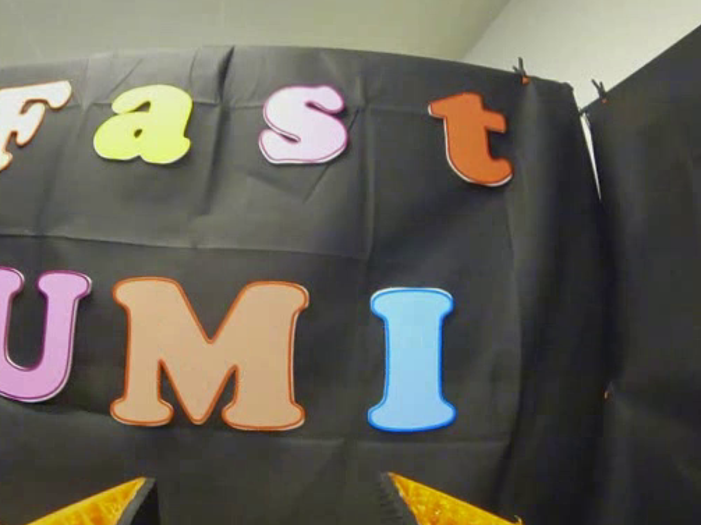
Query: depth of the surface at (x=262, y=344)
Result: about 30.6 inches
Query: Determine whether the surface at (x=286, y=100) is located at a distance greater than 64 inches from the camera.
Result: no
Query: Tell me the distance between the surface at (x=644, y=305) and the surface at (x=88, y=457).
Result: about 47.1 inches
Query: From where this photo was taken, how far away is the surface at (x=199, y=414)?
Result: about 28.0 inches
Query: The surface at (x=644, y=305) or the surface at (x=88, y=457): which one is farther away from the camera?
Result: the surface at (x=644, y=305)
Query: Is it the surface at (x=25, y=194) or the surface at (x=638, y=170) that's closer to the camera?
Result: the surface at (x=25, y=194)
